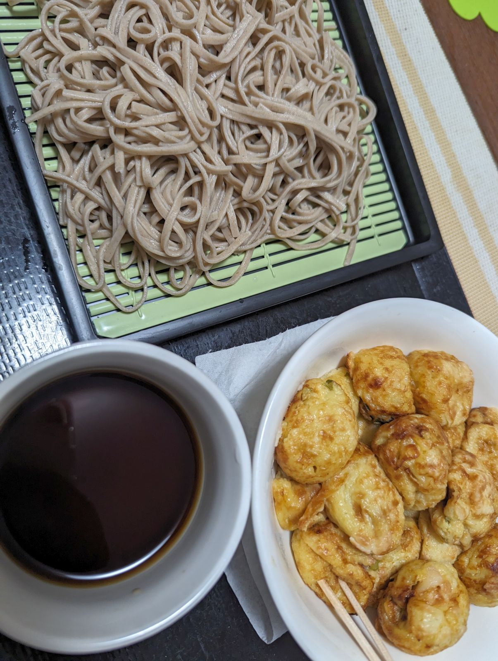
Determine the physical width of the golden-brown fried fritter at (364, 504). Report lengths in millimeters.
41 mm or so.
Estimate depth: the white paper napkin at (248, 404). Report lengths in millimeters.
I'd say 302 mm.
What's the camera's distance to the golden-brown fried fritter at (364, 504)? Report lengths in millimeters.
I'd say 268 mm.
